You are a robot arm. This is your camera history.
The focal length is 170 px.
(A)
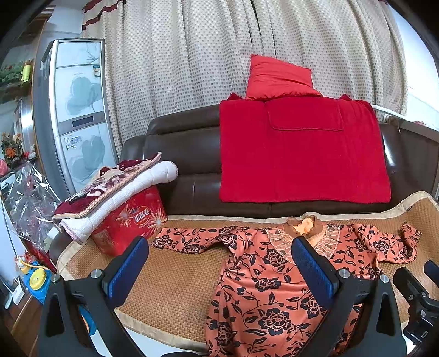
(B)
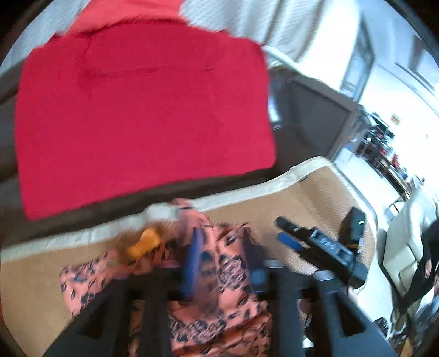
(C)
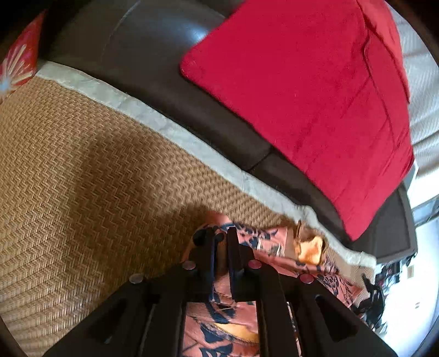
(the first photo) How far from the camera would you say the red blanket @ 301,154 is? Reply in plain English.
From the lens, the red blanket @ 301,154 is about 67.9 cm away.
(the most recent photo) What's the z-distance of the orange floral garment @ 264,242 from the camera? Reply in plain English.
The orange floral garment @ 264,242 is at a depth of 23.5 cm.
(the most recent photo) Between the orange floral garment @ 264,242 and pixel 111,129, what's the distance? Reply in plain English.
From the orange floral garment @ 264,242 to pixel 111,129 it is 26.1 cm.
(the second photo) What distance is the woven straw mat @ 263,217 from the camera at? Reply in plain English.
The distance between the lens and the woven straw mat @ 263,217 is 53.0 cm.
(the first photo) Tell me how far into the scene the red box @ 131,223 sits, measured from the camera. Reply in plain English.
The distance from the camera to the red box @ 131,223 is 54.1 cm.
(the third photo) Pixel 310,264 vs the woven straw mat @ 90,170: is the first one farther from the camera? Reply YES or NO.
YES.
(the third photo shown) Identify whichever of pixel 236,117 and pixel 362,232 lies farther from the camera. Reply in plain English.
Of the two, pixel 236,117 and pixel 362,232, the farther is pixel 362,232.
